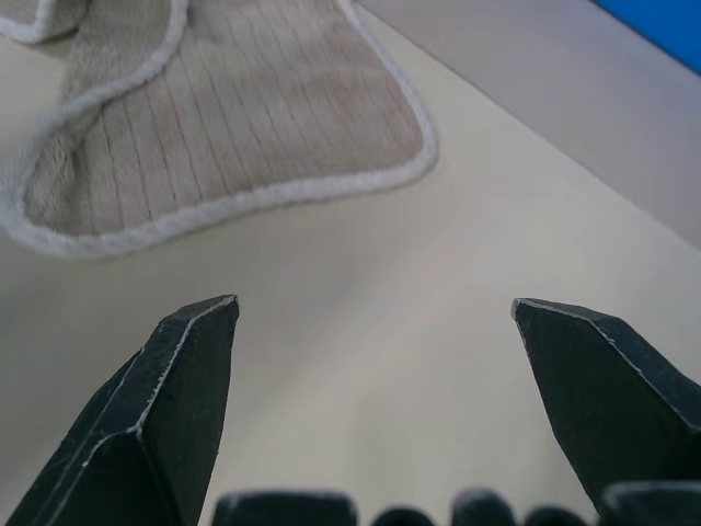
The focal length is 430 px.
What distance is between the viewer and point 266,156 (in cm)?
22.3

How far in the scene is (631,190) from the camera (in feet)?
0.869

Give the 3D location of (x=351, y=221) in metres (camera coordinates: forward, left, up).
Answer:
(0.217, -0.003, 0.020)

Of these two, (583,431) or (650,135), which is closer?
(583,431)

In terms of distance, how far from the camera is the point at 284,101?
24.1 centimetres

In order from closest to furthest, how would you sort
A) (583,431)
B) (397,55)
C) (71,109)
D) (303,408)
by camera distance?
(583,431)
(303,408)
(71,109)
(397,55)

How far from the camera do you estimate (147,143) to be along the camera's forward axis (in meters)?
0.213

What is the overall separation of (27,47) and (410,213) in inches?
8.74

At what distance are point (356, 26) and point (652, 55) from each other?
0.754 feet

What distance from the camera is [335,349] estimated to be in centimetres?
18.4

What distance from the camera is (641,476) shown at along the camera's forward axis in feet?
0.205

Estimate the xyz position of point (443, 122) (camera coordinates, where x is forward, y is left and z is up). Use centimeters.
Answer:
(26.1, -5.9, 8.5)

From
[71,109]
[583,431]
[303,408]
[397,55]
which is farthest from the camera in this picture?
[397,55]

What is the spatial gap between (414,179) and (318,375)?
12.0cm

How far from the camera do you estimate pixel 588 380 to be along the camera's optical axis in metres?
0.074

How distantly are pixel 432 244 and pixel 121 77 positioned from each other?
18.6 cm

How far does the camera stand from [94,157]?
0.204 meters

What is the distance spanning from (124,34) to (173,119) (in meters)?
0.066

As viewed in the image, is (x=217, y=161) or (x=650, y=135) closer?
(x=217, y=161)

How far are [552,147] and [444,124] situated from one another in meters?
0.072

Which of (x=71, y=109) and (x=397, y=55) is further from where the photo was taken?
(x=397, y=55)

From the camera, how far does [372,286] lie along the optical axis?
20.3cm

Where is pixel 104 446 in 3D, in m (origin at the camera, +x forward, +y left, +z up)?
(0.054, 0.030, -0.023)
